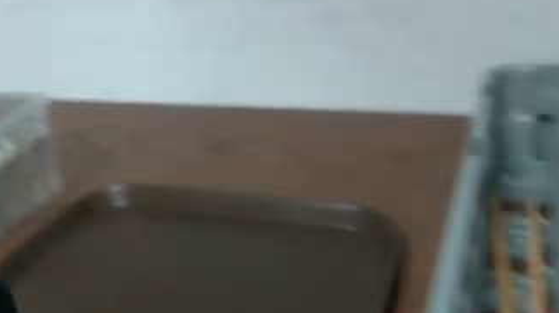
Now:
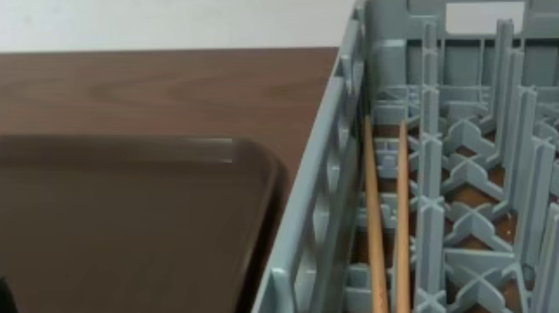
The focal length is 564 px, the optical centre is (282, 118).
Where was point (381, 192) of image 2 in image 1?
[514, 275]
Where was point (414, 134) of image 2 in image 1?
[545, 214]
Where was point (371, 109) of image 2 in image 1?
[498, 184]
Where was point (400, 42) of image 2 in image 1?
[529, 116]
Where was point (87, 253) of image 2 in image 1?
[213, 308]
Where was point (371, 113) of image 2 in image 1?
[498, 188]
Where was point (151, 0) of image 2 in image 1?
[274, 62]
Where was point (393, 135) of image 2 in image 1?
[521, 213]
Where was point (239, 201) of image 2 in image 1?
[362, 270]
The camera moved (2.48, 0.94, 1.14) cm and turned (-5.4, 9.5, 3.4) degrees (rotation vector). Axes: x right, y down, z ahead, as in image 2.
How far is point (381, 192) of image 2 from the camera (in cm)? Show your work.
Same point in image 1: (514, 275)
Lens distortion: small
With the camera's turn undone = (514, 275) rotated by (5.4, -9.5, -3.4) degrees = (414, 202)
Shift in x = 414 - 381 = 33 px
Pixels from centre = 414 - 282 = 132 px
Depth = (focal length * move right - pixels from centre * move ahead) / shift = (564 * 2.48 - 132 * 1.14) / 33 = (1398.72 - 150.48) / 33 = 1248.24 / 33 = 37.8 cm
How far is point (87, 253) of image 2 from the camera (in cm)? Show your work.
Same point in image 1: (213, 308)
Lens distortion: small
With the camera's turn undone = (213, 308) rotated by (5.4, -9.5, -3.4) degrees = (129, 262)
Shift in x = 129 - 87 = 42 px
Pixels from centre = 129 - 282 = -153 px
Depth = (focal length * move right - pixels from centre * move ahead) / shift = (564 * 2.48 - (-153) * 1.14) / 42 = (1398.72 - (-174.42)) / 42 = 1573.14 / 42 = 37.5 cm
